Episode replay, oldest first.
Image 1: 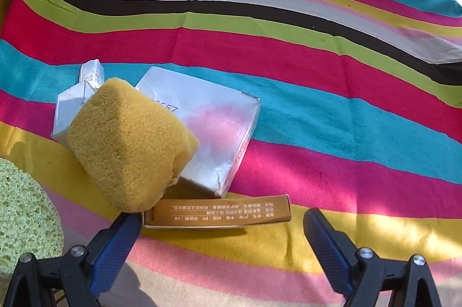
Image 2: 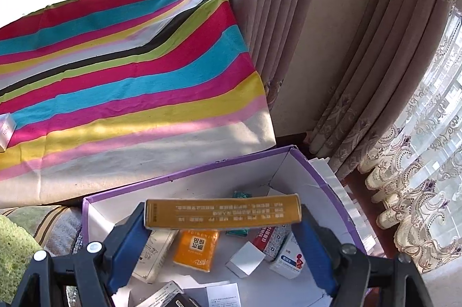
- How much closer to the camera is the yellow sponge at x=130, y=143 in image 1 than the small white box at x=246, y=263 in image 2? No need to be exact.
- 161 mm
